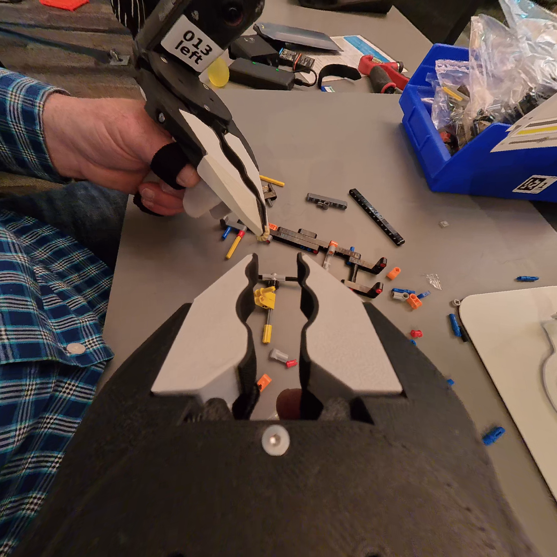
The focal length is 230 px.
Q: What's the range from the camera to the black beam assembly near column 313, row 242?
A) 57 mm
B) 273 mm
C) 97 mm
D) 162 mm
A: B) 273 mm
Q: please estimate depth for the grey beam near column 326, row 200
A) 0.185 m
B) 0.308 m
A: B) 0.308 m
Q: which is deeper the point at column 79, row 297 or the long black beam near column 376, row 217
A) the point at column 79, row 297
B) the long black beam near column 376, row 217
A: B) the long black beam near column 376, row 217
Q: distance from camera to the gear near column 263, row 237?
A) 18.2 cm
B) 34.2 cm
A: A) 18.2 cm
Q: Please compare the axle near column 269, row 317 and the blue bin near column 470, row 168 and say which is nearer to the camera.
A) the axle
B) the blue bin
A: A) the axle
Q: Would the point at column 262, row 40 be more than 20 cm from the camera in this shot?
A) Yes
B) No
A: A) Yes
